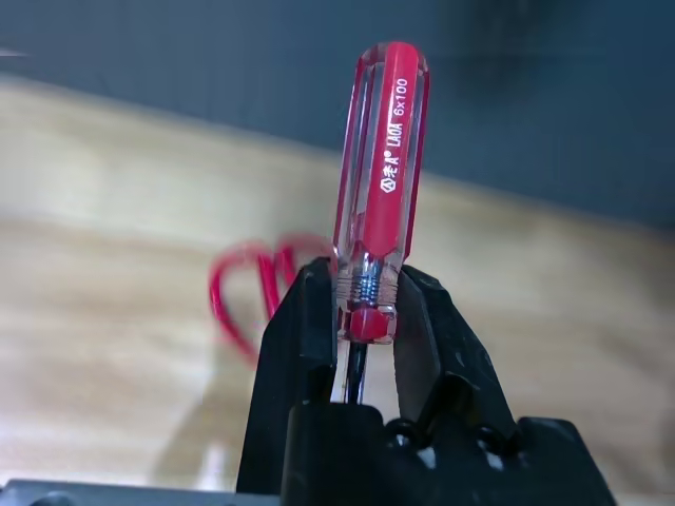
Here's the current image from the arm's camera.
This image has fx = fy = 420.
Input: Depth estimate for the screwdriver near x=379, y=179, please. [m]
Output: 0.102
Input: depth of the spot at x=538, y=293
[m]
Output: 0.325
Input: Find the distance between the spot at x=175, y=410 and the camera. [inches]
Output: 9.1
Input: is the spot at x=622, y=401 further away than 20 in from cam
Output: No
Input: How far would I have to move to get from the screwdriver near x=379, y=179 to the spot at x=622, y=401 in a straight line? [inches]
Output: 11.8
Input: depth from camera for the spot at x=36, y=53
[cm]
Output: 25.3
